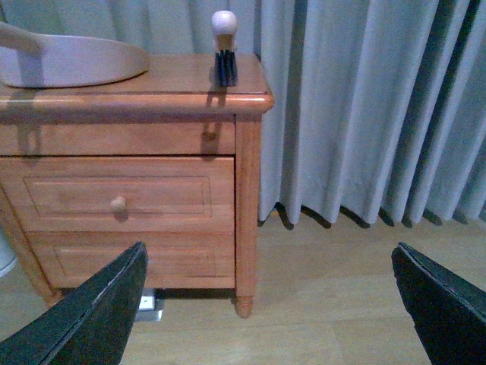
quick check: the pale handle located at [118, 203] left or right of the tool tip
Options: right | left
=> left
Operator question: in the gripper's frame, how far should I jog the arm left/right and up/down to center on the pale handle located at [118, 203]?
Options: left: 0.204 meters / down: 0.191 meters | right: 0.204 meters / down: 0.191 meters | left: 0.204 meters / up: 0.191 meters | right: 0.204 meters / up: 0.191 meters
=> left: 0.204 meters / down: 0.191 meters
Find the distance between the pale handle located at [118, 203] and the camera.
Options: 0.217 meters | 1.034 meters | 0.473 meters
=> 0.473 meters
